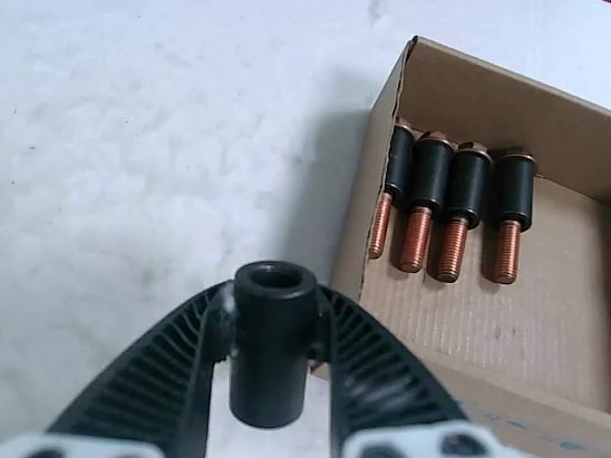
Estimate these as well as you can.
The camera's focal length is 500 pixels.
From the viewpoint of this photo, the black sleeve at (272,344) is 124mm away.
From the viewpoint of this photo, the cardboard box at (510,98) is 236mm away.
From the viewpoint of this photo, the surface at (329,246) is 226mm away.
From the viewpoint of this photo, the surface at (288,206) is 229mm away.
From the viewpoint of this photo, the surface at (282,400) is 132mm away.
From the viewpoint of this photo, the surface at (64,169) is 217mm away.
